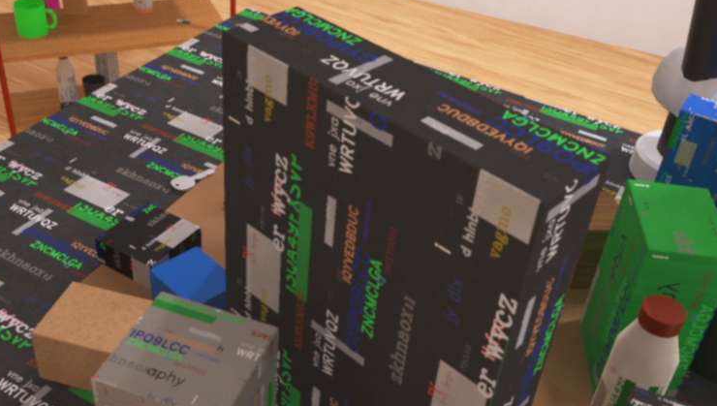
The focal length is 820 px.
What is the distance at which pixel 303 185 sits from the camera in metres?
0.434

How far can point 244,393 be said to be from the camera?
1.329ft

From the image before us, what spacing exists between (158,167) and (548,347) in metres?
0.571

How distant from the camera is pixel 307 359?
50.3 cm

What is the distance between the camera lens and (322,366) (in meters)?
0.494

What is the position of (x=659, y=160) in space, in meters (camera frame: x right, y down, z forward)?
(0.338, -0.048, 0.926)

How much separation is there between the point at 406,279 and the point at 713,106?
474mm

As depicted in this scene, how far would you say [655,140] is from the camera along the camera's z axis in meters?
0.961

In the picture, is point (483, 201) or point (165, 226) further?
point (165, 226)

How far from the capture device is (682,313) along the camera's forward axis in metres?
0.572

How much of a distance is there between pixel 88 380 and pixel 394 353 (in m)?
0.306

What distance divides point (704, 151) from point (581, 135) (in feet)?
0.925

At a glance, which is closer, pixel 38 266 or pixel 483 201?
pixel 483 201

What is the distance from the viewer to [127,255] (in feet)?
2.397

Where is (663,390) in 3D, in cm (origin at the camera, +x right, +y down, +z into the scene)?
(22.1, 13.6, 59.7)

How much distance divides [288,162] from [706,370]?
0.459 meters

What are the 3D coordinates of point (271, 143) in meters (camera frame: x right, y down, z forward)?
(-0.046, -0.032, 0.439)

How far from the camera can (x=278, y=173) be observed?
1.463ft

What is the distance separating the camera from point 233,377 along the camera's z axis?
1.324 feet

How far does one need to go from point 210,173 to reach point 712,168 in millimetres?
500
